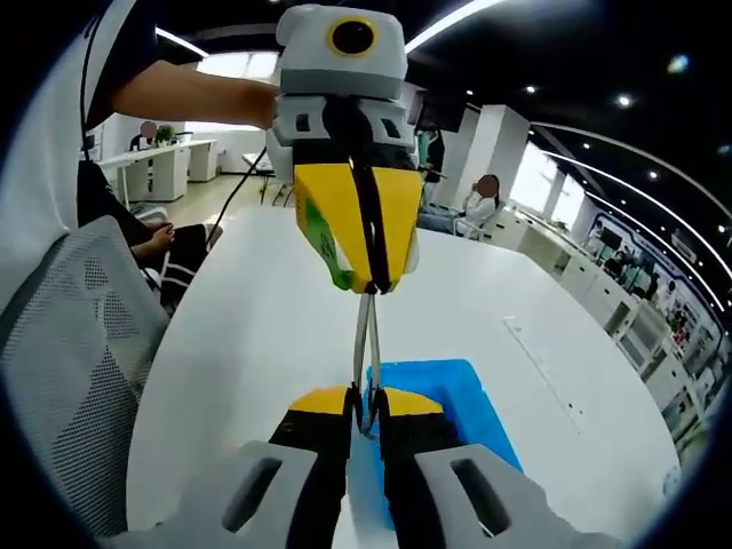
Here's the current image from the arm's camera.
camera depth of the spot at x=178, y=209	205.8 centimeters.
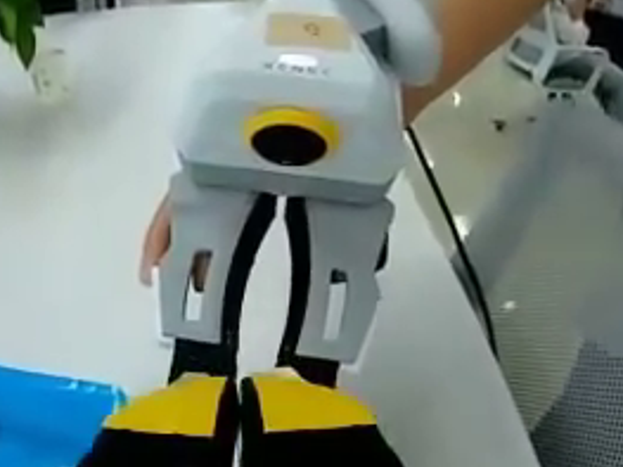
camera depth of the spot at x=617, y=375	28.9 centimeters.
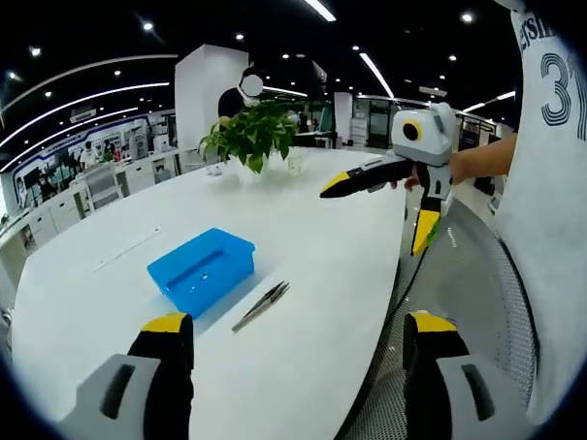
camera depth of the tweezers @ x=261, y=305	28.7 centimeters.
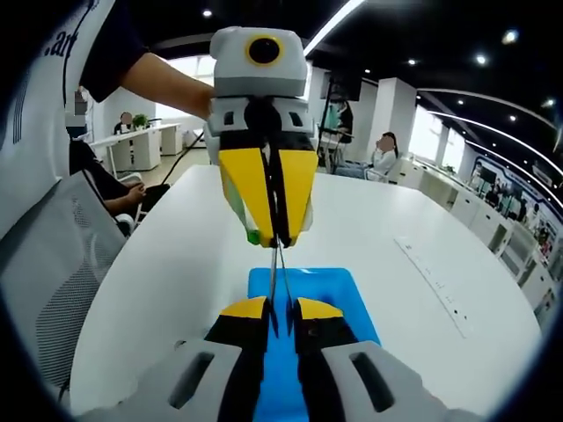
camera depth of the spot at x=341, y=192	60.0 centimeters.
